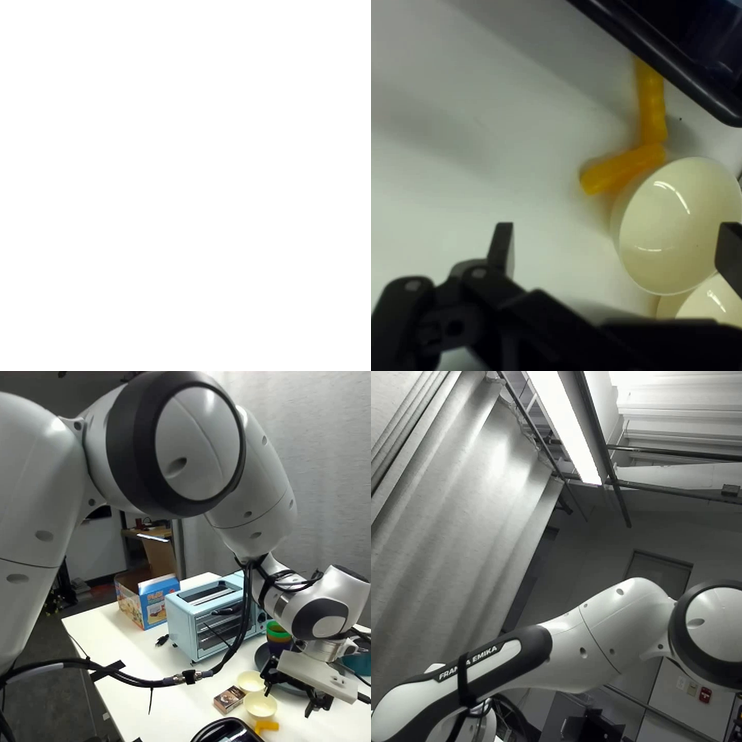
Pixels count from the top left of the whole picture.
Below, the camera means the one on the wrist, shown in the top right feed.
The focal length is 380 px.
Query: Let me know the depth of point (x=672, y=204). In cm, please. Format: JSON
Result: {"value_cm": 25.0}
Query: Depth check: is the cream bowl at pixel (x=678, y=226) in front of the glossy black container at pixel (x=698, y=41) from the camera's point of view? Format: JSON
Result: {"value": false}
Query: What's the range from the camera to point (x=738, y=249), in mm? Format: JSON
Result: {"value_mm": 146}
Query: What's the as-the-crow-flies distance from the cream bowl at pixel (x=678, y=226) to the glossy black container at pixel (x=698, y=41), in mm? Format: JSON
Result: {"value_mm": 115}
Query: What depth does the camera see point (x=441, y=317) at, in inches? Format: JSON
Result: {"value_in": 4.3}
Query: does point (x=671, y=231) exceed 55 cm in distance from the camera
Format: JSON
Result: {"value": false}
